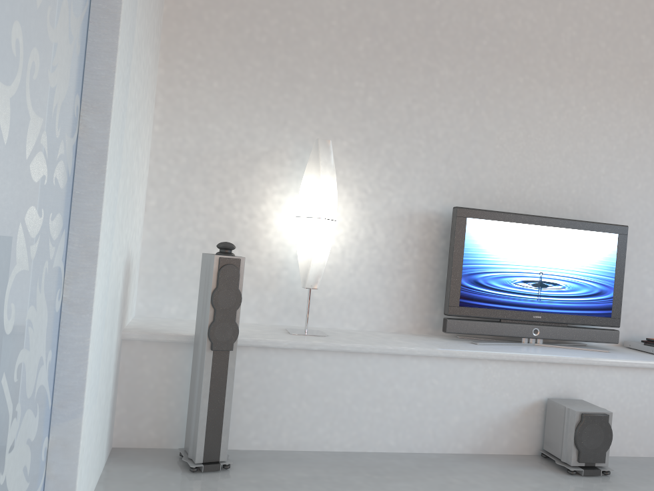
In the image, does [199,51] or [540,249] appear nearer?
[199,51]

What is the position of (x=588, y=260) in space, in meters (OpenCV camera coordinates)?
(1.89, 0.11, 4.28)

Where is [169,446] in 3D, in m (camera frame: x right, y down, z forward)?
(-0.89, 1.13, 3.33)

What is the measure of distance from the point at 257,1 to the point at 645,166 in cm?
321

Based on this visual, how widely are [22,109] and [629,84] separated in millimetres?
4528

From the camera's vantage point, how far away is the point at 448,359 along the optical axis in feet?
12.1

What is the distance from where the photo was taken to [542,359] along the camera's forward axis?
376 cm

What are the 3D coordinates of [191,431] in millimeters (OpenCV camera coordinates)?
(-708, 968, 3089)

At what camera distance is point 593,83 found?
14.9 ft

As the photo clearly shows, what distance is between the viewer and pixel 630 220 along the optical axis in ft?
15.2

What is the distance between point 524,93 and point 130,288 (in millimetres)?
3127

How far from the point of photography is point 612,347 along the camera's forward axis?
4.53 meters

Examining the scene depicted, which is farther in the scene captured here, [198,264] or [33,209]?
[198,264]

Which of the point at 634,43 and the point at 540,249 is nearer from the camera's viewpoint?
the point at 540,249

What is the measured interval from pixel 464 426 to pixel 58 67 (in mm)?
3046

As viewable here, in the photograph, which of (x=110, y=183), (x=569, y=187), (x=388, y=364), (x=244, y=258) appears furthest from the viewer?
(x=569, y=187)

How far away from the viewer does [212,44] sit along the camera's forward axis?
12.9 ft

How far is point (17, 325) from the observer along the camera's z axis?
159 centimetres

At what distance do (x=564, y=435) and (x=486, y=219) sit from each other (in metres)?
1.47

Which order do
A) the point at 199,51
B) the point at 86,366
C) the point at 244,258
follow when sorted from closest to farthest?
the point at 86,366 → the point at 244,258 → the point at 199,51

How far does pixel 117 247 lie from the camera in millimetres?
2736

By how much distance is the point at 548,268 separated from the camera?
4.21 m

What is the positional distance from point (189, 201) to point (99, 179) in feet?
5.91
